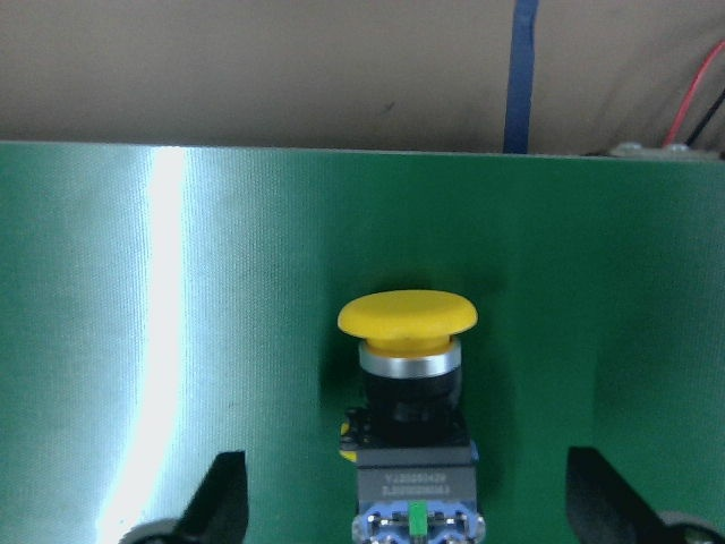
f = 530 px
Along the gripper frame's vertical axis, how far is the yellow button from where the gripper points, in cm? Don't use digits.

up four centimetres

